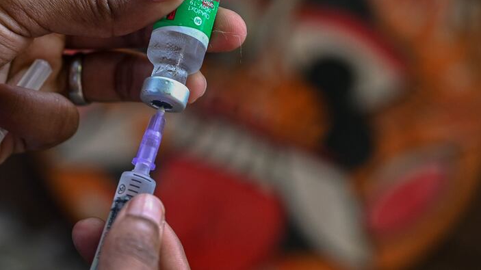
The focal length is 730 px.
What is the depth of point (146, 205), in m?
0.172
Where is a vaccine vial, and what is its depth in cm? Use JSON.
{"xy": [187, 20], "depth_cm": 18.8}
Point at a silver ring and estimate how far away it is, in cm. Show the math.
Pixel: (76, 81)
Edge pixels: (75, 54), (76, 104)
Span in pixels = √((76 − 75)² + (104 − 54)²) = 50 px
Physical span ≈ 1.7 cm
Distance = focal length × physical span ÷ span in pixels = 730 × 1.7 ÷ 50 = 24.8 cm
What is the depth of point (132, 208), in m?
0.172
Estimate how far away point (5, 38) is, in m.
0.190
